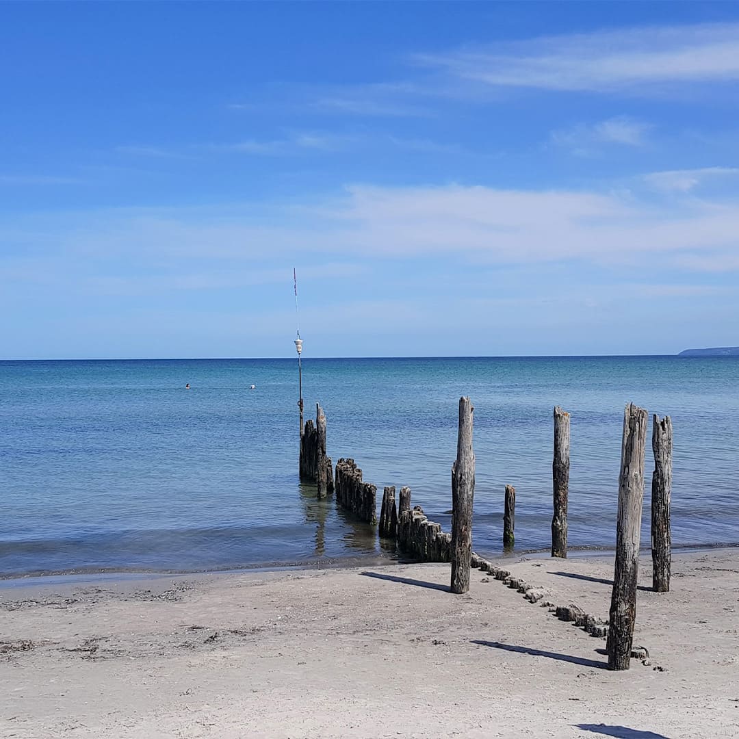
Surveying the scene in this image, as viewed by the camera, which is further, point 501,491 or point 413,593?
point 501,491

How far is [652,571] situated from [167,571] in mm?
9019

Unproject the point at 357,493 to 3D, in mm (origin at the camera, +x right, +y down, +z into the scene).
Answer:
(-307, 3183, 21219)

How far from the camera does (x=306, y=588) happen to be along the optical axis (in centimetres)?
1375

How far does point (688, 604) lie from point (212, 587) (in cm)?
773

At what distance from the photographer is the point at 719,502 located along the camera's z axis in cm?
2247

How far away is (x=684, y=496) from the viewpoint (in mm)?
23234

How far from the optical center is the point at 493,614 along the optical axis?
12.0 m

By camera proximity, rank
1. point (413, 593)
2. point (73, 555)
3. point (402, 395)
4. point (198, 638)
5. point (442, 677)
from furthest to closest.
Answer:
point (402, 395)
point (73, 555)
point (413, 593)
point (198, 638)
point (442, 677)

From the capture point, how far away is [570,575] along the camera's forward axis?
571 inches

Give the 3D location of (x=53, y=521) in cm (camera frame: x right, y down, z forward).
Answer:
(-782, 375, 2050)

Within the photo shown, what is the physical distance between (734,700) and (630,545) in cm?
194

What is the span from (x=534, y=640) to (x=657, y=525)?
3.84 m

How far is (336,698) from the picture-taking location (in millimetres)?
8656

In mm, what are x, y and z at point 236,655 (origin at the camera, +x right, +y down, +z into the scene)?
(-1640, 3521, 10203)

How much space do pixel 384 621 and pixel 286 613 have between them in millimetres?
1537

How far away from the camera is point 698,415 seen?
48.2 m

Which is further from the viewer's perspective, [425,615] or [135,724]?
[425,615]

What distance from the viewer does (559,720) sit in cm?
802

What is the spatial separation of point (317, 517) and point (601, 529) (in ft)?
23.1

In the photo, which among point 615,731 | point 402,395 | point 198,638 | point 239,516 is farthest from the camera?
point 402,395

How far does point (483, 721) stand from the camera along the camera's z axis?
8008mm

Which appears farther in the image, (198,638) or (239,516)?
(239,516)
